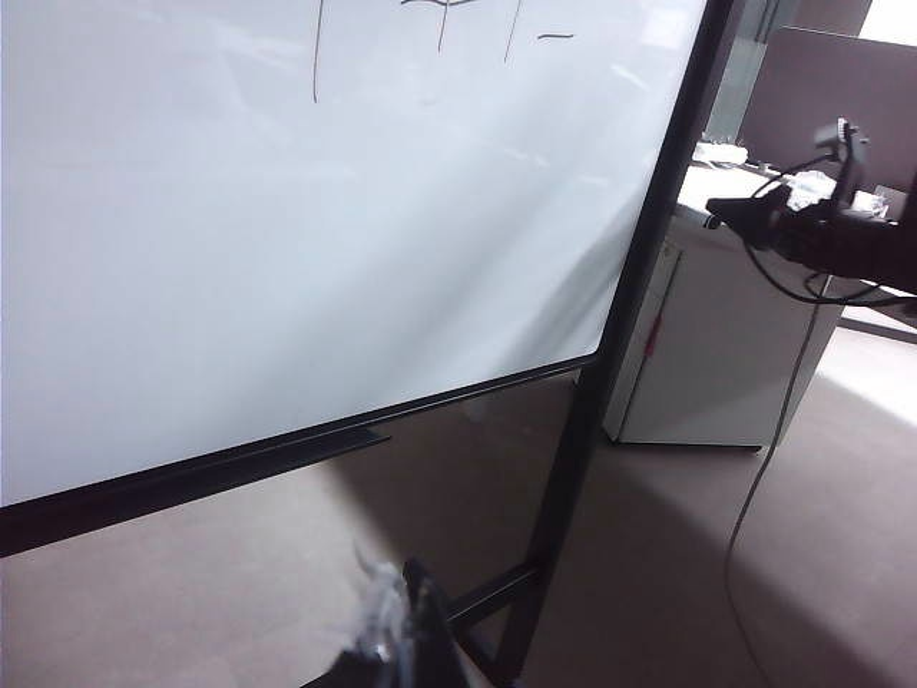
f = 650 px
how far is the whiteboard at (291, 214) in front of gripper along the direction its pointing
339 mm.
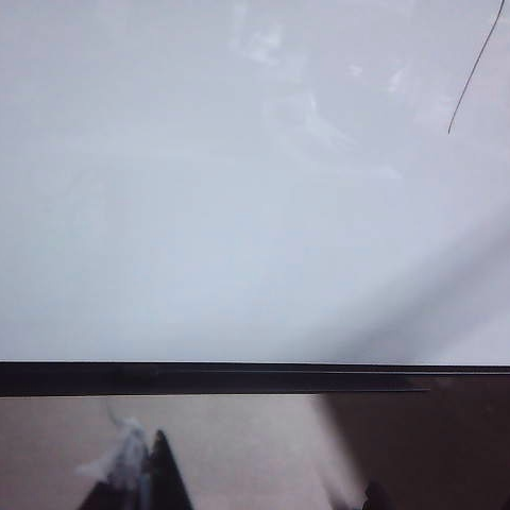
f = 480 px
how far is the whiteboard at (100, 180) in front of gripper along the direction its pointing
274 mm.
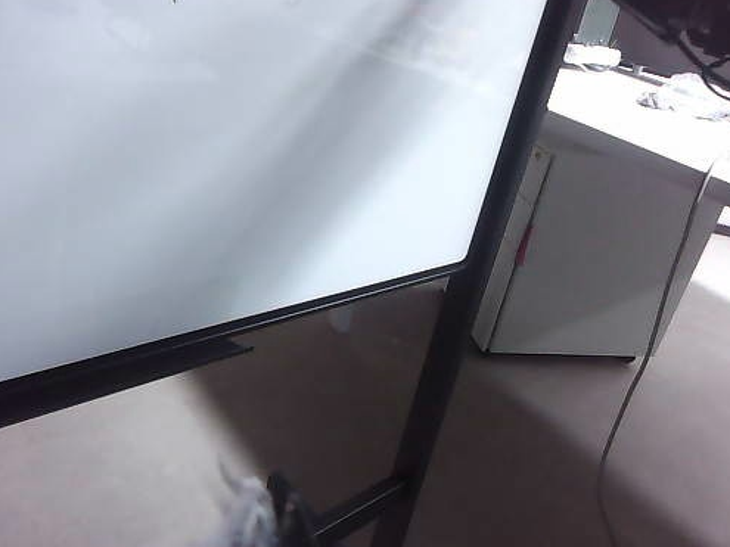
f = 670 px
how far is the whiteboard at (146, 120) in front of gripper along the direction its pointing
337 mm.
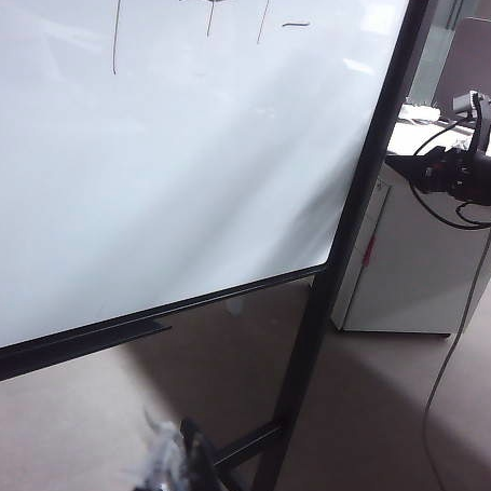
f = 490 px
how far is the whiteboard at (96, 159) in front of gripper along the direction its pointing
339 mm.
